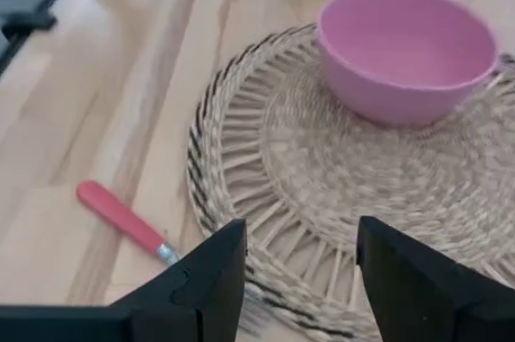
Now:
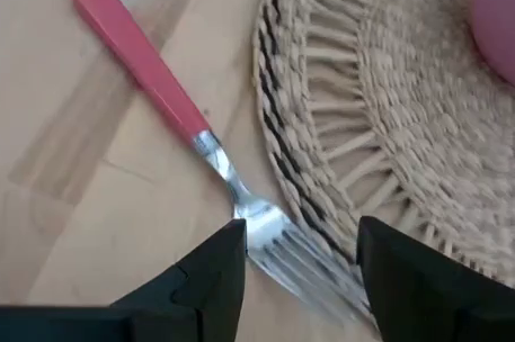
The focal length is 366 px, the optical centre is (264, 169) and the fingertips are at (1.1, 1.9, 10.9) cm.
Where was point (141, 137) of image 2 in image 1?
[130, 262]
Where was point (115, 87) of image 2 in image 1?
[110, 237]
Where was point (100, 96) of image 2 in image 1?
[103, 245]
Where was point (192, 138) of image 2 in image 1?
[157, 251]
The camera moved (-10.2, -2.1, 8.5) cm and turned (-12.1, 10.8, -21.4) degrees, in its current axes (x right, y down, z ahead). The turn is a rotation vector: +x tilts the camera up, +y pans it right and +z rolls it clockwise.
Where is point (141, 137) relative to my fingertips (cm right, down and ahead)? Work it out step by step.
In image 1: (130, 262)
Lens distortion: small
Corrected for the turn = (130, 262) rotated by (12.1, -10.8, 21.4) degrees = (36, 117)
Shift in x = 36 - 141 = -105 px
Pixels from centre = 36 - 264 = -228 px
Depth = (focal length * move right - pixels from centre * move ahead) / shift = (366 * (-10.2) - (-228) * 8.5) / (-105) = (-3733.2 - (-1938)) / (-105) = -1795.2 / (-105) = 17.1 cm
Right of the camera = (x - centre x) * depth / focal length = (141 - 264) * 17.1 / 366 = -5.7 cm
Down from the camera = (y - centre y) * depth / focal length = (137 - 169) * 17.1 / 366 = -1.5 cm
From the fingertips = (right, down, depth) - fingertips = (-5.7, -1.5, 17.1) - (1.1, 1.9, 10.9) = (-6.8, -3.4, 6.2) cm
Between the fingers? no
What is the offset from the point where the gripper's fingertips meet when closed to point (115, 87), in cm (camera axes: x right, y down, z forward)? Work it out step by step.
In image 1: (110, 237)
Lens distortion: small
Corrected for the turn = (110, 237) rotated by (12.1, -10.8, 21.4) degrees = (21, 83)
Shift in x = 21 - 115 = -94 px
Pixels from centre = 21 - 264 = -243 px
Depth = (focal length * move right - pixels from centre * move ahead) / shift = (366 * (-10.2) - (-243) * 8.5) / (-94) = (-3733.2 - (-2065.5)) / (-94) = -1667.7 / (-94) = 17.7 cm
Right of the camera = (x - centre x) * depth / focal length = (115 - 264) * 17.7 / 366 = -7.2 cm
Down from the camera = (y - centre y) * depth / focal length = (87 - 169) * 17.7 / 366 = -4.0 cm
From the fingertips = (right, down, depth) - fingertips = (-7.2, -4.0, 17.7) - (1.1, 1.9, 10.9) = (-8.3, -5.9, 6.8) cm
Between the fingers? no
